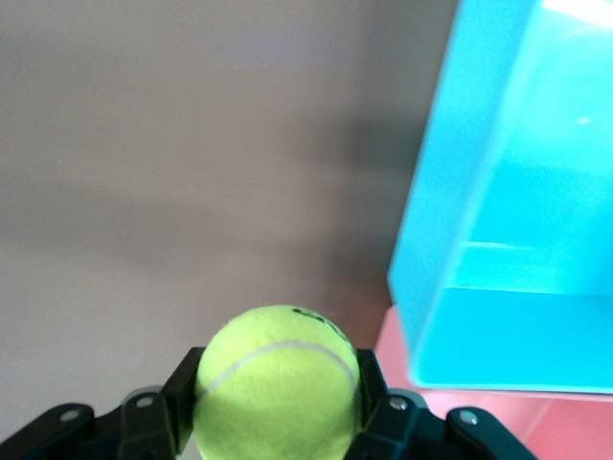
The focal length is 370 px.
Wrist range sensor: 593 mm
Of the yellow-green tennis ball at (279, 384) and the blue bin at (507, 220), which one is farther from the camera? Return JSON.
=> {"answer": "blue bin"}
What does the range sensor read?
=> 593 mm
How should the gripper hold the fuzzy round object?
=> Grip it firmly around its middle, without squeezing too hard, so it doesn't roll away.
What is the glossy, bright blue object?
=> A plastic bin
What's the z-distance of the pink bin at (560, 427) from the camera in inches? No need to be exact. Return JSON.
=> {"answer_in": 16}
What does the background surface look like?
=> Plain, blurry and greyish
